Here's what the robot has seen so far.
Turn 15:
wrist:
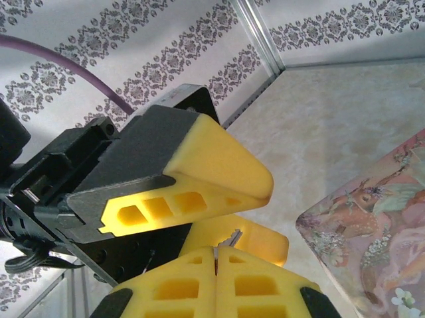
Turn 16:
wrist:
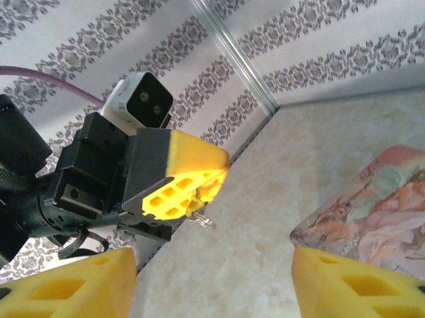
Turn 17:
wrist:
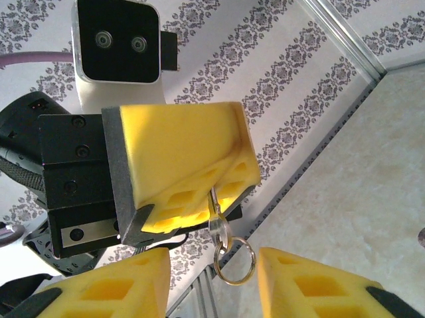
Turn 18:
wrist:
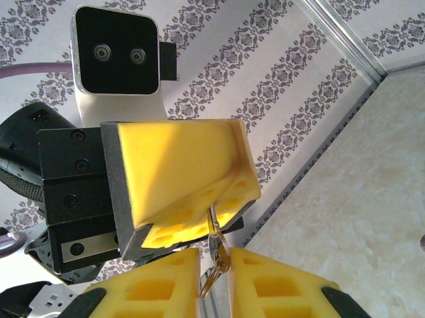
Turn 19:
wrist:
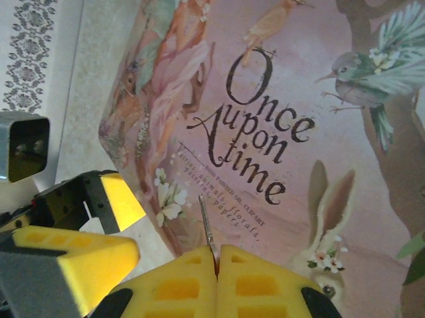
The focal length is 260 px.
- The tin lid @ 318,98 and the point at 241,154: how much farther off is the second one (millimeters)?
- around 25 mm
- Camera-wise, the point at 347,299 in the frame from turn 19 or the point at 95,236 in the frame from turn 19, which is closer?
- the point at 347,299 in the frame from turn 19
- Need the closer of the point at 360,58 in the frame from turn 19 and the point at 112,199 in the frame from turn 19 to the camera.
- the point at 360,58 in the frame from turn 19
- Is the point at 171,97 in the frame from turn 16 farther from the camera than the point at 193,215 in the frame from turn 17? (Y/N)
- Y
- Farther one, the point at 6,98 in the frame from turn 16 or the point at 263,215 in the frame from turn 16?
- the point at 263,215 in the frame from turn 16
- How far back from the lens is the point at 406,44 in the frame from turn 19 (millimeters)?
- around 81 mm
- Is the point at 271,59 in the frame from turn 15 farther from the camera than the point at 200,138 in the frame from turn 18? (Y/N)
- Y
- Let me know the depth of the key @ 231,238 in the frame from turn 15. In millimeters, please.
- around 132 mm
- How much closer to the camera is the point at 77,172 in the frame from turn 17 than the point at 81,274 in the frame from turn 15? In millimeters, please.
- 464 mm
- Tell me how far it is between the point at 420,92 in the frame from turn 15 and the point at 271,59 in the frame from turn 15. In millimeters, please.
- around 433 mm
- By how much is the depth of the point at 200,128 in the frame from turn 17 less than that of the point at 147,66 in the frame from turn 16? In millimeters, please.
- 622 mm
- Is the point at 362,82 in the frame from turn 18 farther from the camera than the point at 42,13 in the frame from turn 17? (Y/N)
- Y
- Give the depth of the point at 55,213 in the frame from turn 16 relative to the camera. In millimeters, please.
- around 195 mm
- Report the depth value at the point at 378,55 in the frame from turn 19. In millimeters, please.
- around 86 mm
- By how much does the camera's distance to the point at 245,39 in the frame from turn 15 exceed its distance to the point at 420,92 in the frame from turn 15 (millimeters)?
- around 329 mm
